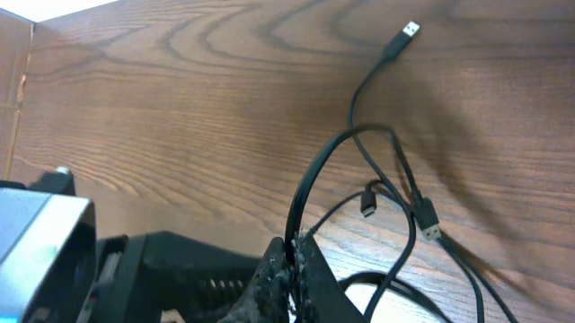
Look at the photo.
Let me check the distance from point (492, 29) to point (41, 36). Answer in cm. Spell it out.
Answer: Ninety-one centimetres.
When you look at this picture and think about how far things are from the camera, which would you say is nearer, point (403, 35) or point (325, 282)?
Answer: Point (325, 282).
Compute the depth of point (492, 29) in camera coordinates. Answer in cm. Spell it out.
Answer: Twenty-five centimetres.
